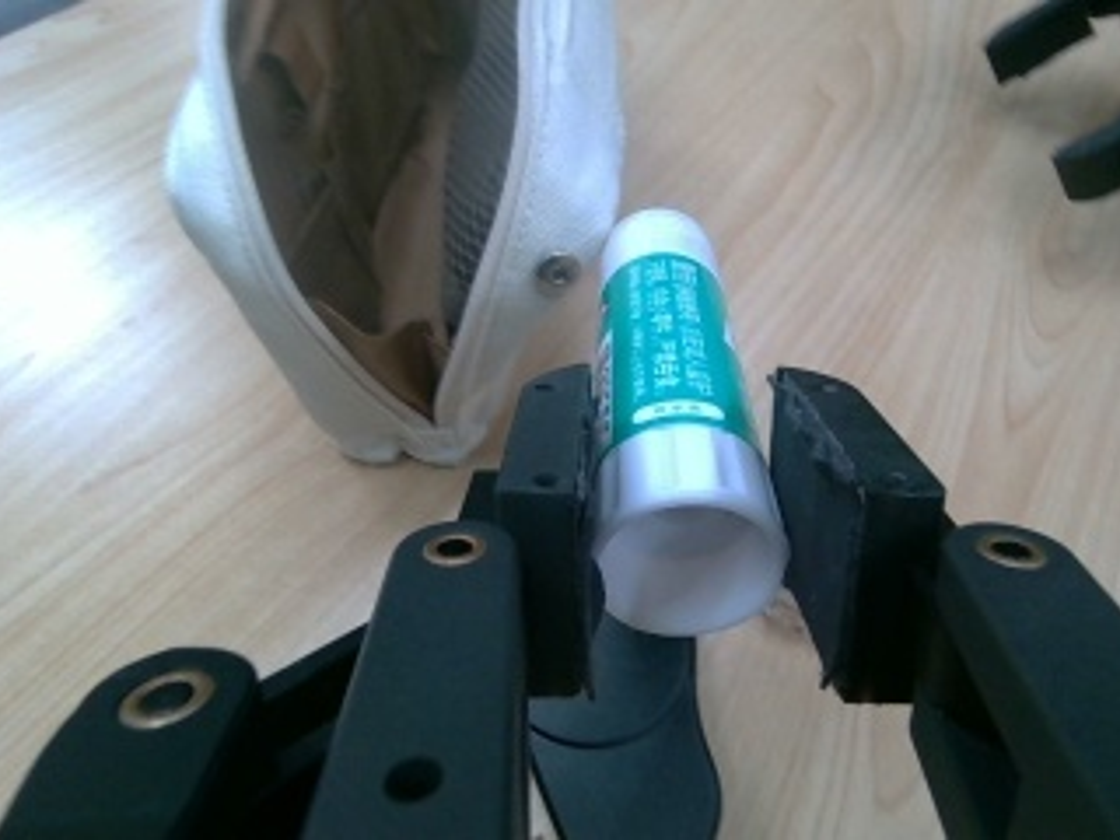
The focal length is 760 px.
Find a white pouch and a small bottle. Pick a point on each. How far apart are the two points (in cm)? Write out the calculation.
White pouch: pixel (393, 152), depth ~ 28.5 cm
Small bottle: pixel (677, 432), depth ~ 9.7 cm
Gap in the image plane ~ 13.6 cm
Depth gap = 28.5 - 9.7 = 18.8 cm
Straight-line distance = sqrt(gap in the image plane**2 + depth gap**2) = sqrt(13.6**2 + 18.8**2) = 23.2 cm
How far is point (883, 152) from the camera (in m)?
0.33
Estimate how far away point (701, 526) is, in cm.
9.2
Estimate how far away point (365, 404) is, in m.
0.20
